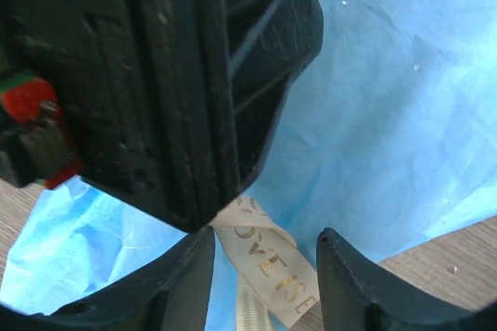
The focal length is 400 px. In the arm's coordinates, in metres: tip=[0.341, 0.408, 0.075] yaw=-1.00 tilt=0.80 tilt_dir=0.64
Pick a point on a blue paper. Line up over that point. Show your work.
Blue paper: pixel (481, 89)
Spot straight below the gripper: (262, 235)
Gap right in the picture: about 0.070 m
Gap up in the picture: about 0.050 m
Picture right, in the arm's axes = (cos(yaw), sin(yaw)) = (cos(-1.00), sin(-1.00)) = (0.540, -0.841)
Picture up, in the arm's axes = (-sin(yaw), cos(yaw)) = (0.841, 0.540)
Move = gap right * picture right + gap up * picture up = 0.070 * (0.540, -0.841) + 0.050 * (0.841, 0.540) = (0.080, -0.032) m
Target = tip + move = (0.341, 0.408) + (0.080, -0.032) = (0.421, 0.376) m
Distance to move = sqrt(0.080^2 + (-0.032)^2) = 0.086 m
Lined up before moving (within 0.02 m)? 0.086 >= 0.02, so no
